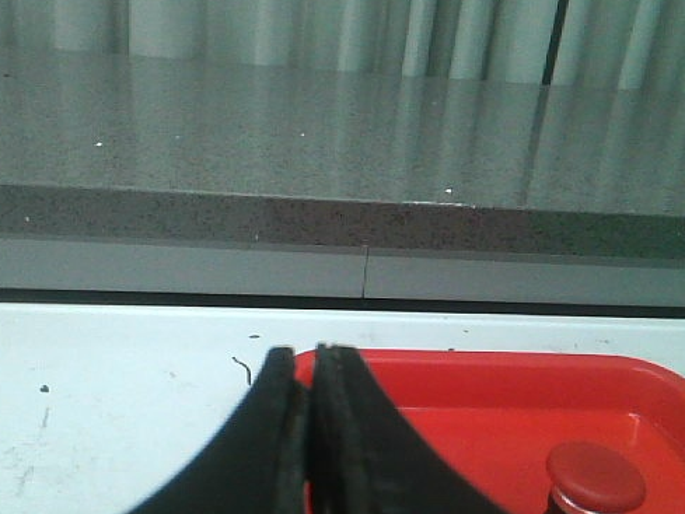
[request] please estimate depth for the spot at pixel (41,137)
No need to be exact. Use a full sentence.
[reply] The picture puts the spot at pixel (41,137) at a depth of 583 mm.
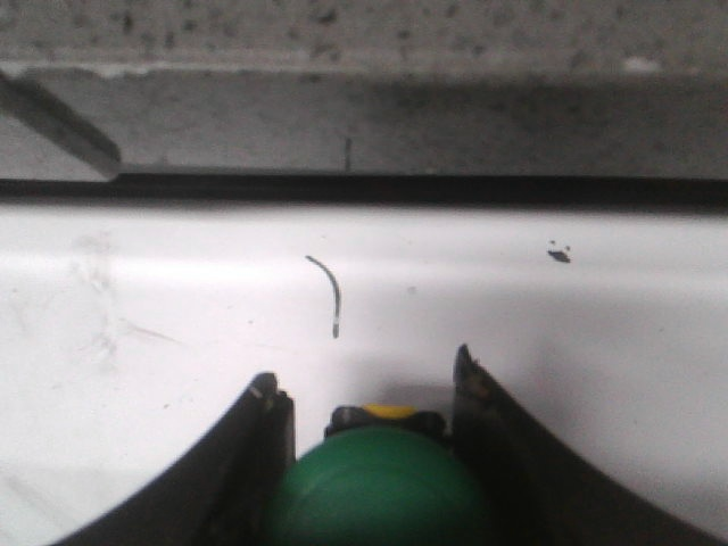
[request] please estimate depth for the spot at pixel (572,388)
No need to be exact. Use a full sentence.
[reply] The picture puts the spot at pixel (572,388) at a depth of 170 mm.
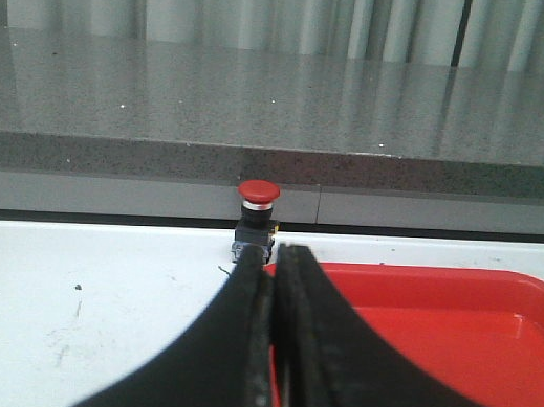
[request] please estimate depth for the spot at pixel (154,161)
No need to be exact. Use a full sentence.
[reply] The picture puts the spot at pixel (154,161) at a depth of 516 mm.
